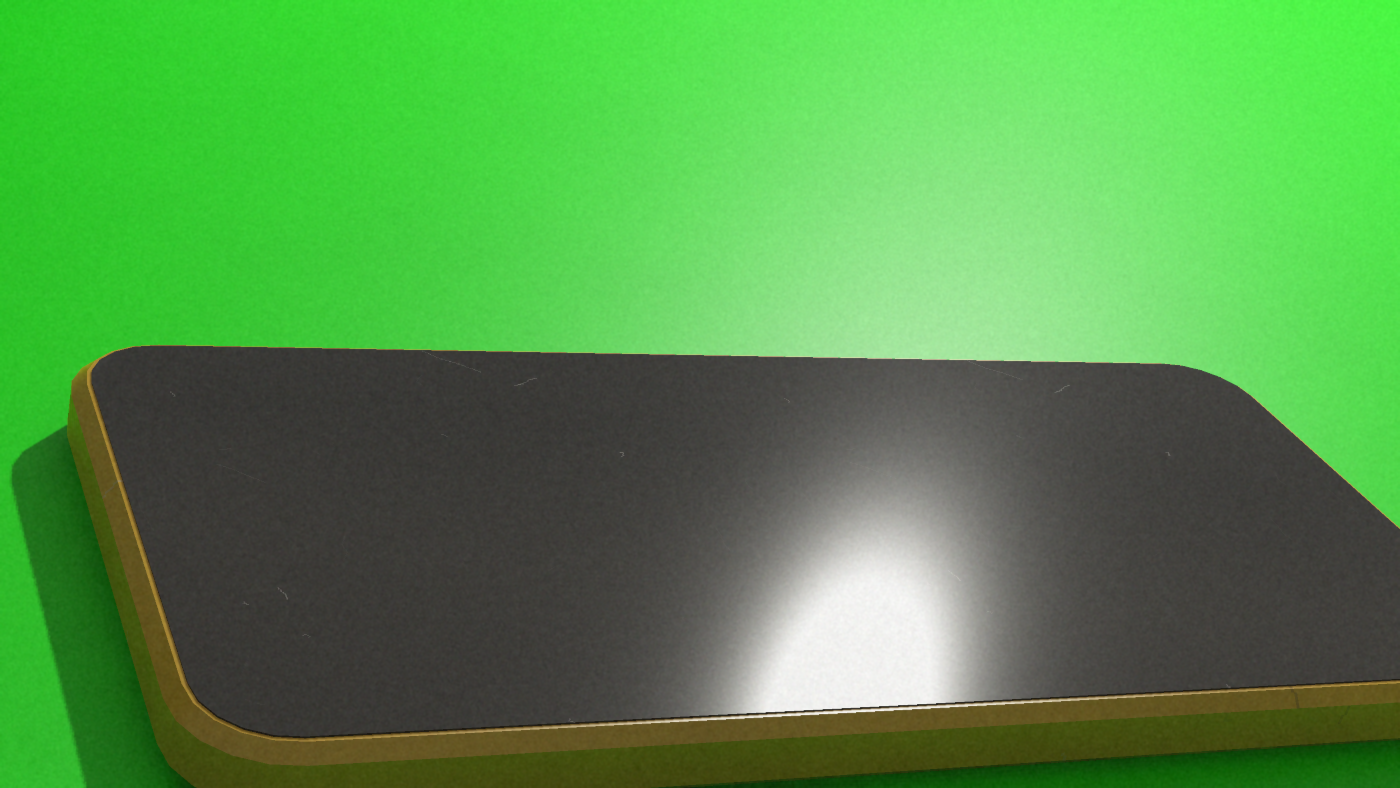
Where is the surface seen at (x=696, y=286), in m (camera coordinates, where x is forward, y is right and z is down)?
(0.332, -0.001, -0.015)

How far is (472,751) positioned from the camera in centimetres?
21.3

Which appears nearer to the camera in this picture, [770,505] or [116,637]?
[116,637]

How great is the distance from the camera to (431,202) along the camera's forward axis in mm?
338

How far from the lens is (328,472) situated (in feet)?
0.814

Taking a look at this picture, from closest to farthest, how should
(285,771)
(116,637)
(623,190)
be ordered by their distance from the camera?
(285,771) < (116,637) < (623,190)

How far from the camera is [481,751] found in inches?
8.38

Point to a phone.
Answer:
(718, 566)

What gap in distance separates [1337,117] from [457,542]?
289 mm

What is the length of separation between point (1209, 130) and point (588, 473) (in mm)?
227

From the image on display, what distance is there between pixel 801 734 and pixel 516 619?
1.19 inches

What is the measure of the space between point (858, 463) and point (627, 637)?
5.3 cm

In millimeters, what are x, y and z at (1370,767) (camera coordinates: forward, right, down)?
(257, 73, 41)

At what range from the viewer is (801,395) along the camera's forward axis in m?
0.289

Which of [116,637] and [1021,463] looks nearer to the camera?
[116,637]

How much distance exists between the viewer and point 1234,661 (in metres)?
0.254

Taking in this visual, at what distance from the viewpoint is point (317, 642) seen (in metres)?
0.220

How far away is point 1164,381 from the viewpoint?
31.7cm
